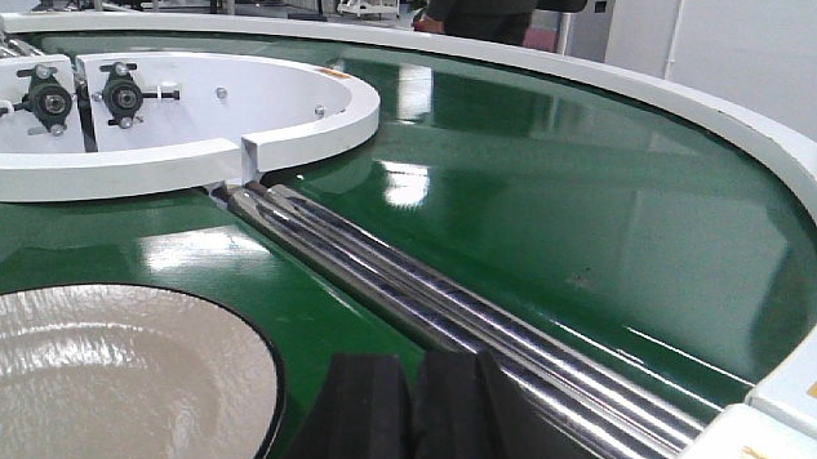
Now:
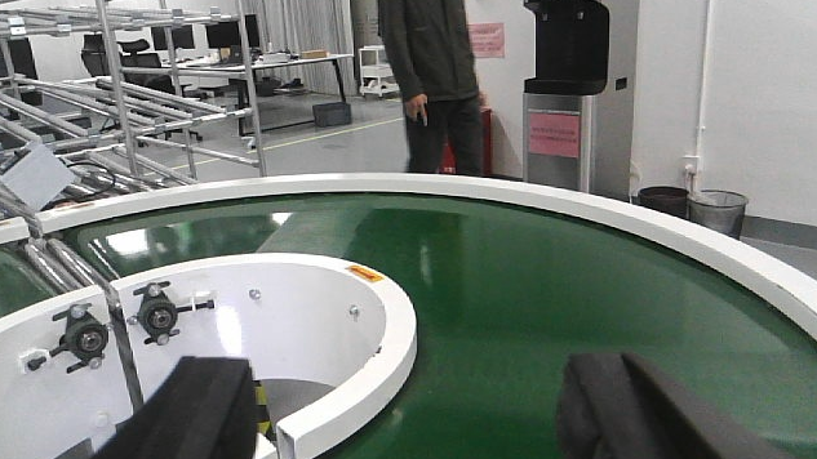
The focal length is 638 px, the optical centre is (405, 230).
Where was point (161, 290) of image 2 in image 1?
[128, 72]
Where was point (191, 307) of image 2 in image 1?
[157, 95]
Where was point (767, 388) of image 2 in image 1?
[696, 171]
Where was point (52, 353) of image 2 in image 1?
[14, 107]
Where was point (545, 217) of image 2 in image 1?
[513, 73]
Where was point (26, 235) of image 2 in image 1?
out of view
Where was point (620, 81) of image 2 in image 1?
[599, 4]
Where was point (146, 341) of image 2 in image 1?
[109, 122]
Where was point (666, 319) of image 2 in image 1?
[614, 132]
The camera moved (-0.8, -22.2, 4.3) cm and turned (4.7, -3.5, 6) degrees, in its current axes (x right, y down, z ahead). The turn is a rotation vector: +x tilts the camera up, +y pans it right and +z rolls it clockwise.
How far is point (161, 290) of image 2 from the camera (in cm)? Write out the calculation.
Same point in image 1: (128, 72)
Lens distortion: small
With the camera's turn undone = (128, 72) rotated by (-4.7, 3.5, -6) degrees = (165, 156)
Parallax in y = 156 - 290 = -134 px
Pixels from centre = 156 - 230 = -74 px
Depth = (focal length · move down - pixels from centre · move ahead) / parallax = (638 · (-22.2) - (-74) · 4.3) / (-134) = (-14163.6 - (-318.2)) / (-134) = -13845.4 / (-134) = 103.3 cm
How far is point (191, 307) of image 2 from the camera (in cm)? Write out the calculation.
Same point in image 1: (157, 95)
Lens distortion: small
With the camera's turn undone = (157, 95) rotated by (-4.7, 3.5, -6) degrees = (194, 175)
Parallax in y = 175 - 307 = -132 px
Pixels from centre = 175 - 230 = -55 px
Depth = (focal length · move down - pixels from centre · move ahead) / parallax = (638 · (-22.2) - (-55) · 4.3) / (-132) = (-14163.6 - (-236.5)) / (-132) = -13927.1 / (-132) = 105.5 cm
